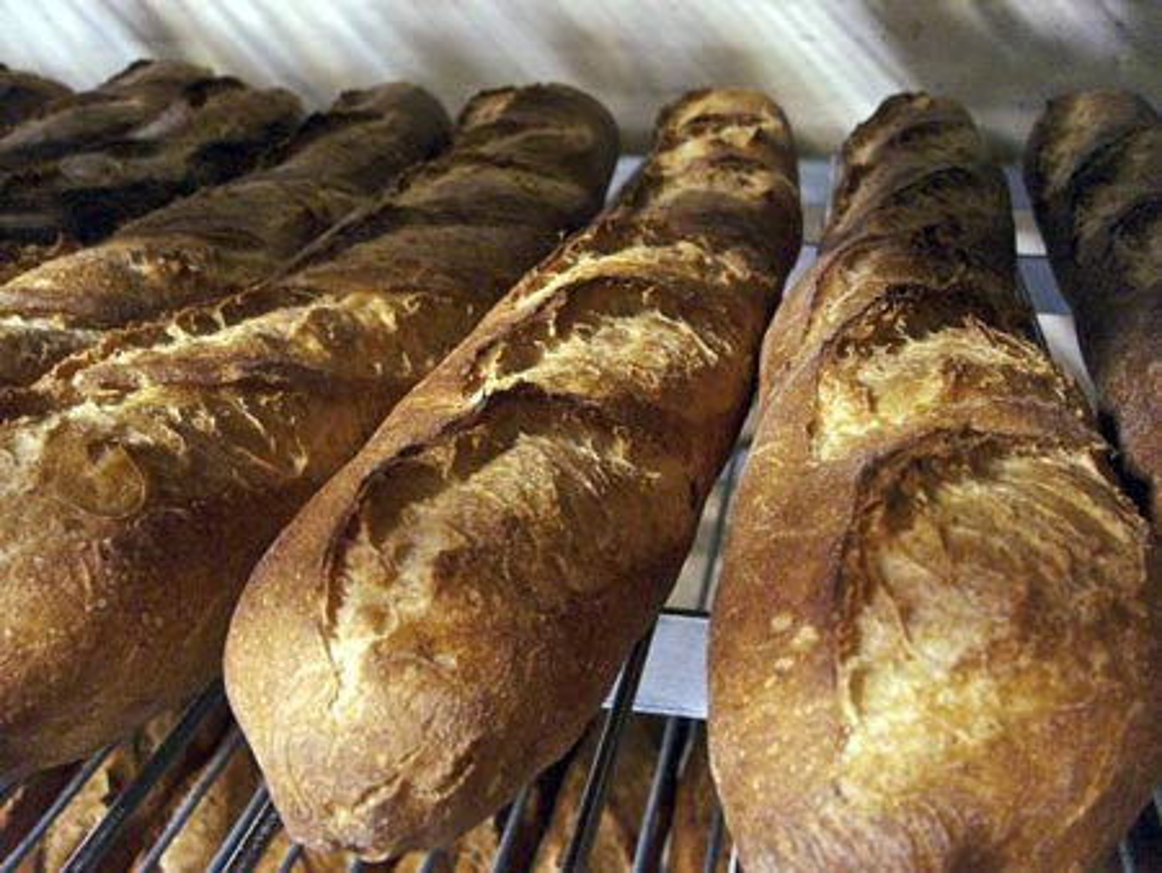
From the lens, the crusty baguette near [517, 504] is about fifty-seven centimetres away.
